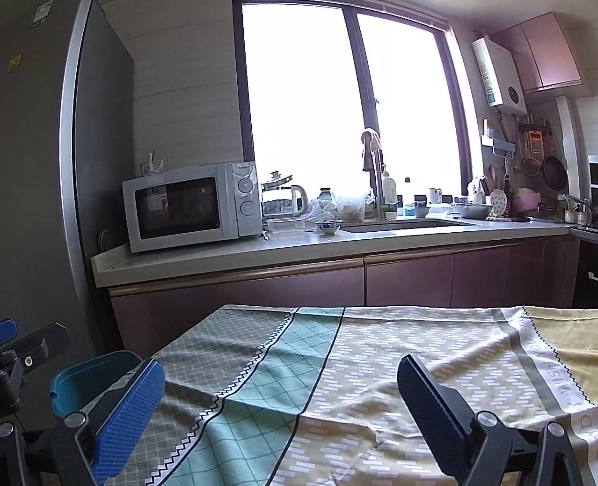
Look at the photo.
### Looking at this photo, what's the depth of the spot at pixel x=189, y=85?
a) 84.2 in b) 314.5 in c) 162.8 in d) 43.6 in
d

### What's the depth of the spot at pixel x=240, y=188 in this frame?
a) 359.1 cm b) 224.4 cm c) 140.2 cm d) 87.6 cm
d

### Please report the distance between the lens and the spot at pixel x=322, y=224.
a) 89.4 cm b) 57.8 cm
a

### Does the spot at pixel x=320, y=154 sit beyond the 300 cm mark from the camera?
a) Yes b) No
b

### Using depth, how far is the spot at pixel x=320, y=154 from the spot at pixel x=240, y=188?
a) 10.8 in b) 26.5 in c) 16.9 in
b

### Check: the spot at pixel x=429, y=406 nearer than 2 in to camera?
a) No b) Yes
a

